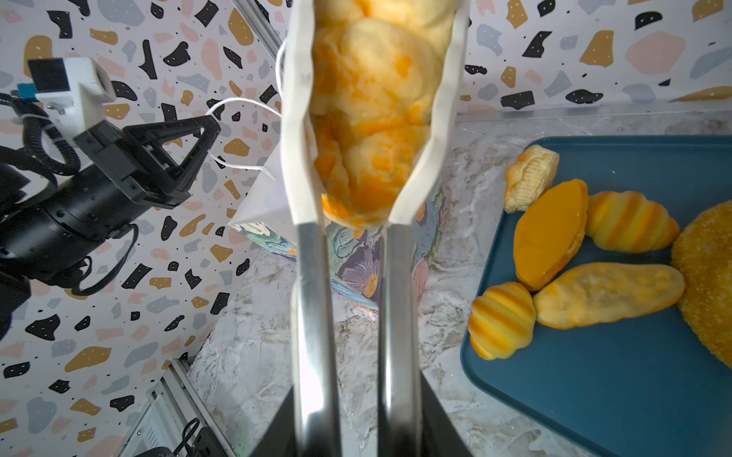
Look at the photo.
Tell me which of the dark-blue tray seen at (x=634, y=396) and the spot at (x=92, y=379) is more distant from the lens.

The spot at (x=92, y=379), I'd say.

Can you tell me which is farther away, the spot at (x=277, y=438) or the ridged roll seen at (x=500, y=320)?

The ridged roll seen at (x=500, y=320) is further away.

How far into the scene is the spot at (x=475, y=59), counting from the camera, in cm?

The camera is 47.6cm from the spot at (x=475, y=59).

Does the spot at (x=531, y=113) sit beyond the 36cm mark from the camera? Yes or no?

yes

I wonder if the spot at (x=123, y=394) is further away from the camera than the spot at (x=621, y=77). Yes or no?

yes

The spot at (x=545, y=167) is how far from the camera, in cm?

About 32.8cm.

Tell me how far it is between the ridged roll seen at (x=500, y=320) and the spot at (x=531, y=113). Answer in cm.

Somewhere around 40.0cm.

